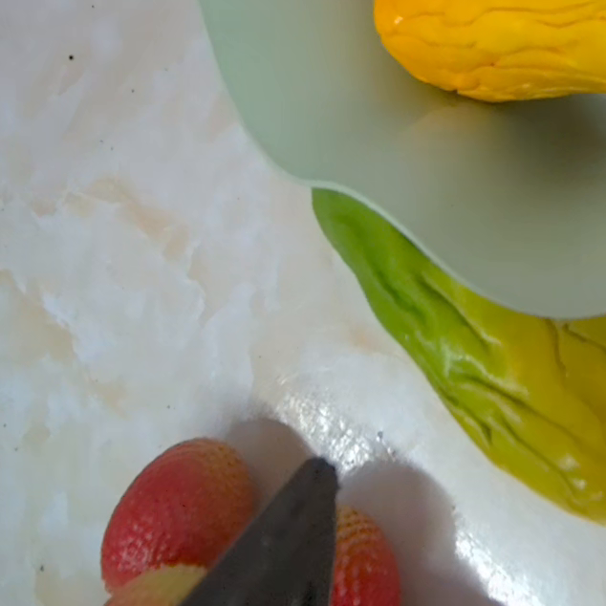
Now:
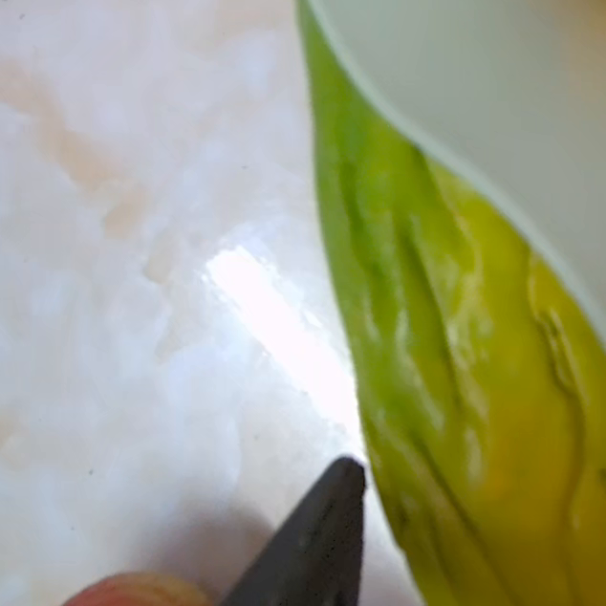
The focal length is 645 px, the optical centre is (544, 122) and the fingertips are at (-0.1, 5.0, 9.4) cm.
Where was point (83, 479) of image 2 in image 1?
[164, 412]
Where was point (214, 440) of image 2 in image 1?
[236, 366]
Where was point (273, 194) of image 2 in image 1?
[256, 209]
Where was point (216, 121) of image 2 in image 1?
[221, 177]
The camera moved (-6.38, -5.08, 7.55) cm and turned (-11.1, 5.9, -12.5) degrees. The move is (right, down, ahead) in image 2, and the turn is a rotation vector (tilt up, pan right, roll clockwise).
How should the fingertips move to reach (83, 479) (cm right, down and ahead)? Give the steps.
Match in image 1: (164, 412)
Lens distortion: small
Corrected for the turn = (164, 412) rotated by (11.1, -5.9, 12.5) degrees = (50, 193)
Disparity in y = 193 - 479 = -286 px
Pixels from centre = 193 - 122 = 71 px
Depth = (focal length · move down - pixels from centre · move ahead) / disparity = (645 · (-5.08) - 71 · 7.55) / (-286) = (-3276.6 - 536.05) / (-286) = -3812.65 / (-286) = 13.3 cm
Right of the camera ≈ -9.5 cm
Down from the camera ≈ 6.9 cm
From the fingertips = (right, down, depth) - fingertips = (-9.5, 6.9, 13.3) - (-0.1, 5.0, 9.4) = (-9.4, 1.9, 3.9) cm
Between the fingers? no
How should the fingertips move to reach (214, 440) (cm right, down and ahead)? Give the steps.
Match in image 1: (236, 366)
Lens distortion: small
Corrected for the turn = (236, 366) rotated by (11.1, -5.9, 12.5) degrees = (132, 163)
Disparity in y = 163 - 440 = -277 px
Pixels from centre = 163 - 122 = 41 px
Depth = (focal length · move down - pixels from centre · move ahead) / disparity = (645 · (-5.08) - 41 · 7.55) / (-277) = (-3276.6 - 309.55) / (-277) = -3586.15 / (-277) = 12.9 cm
Right of the camera ≈ -6.6 cm
Down from the camera ≈ 6.0 cm
From the fingertips = (right, down, depth) - fingertips = (-6.6, 6.0, 12.9) - (-0.1, 5.0, 9.4) = (-6.5, 1.0, 3.5) cm
Between the fingers? no
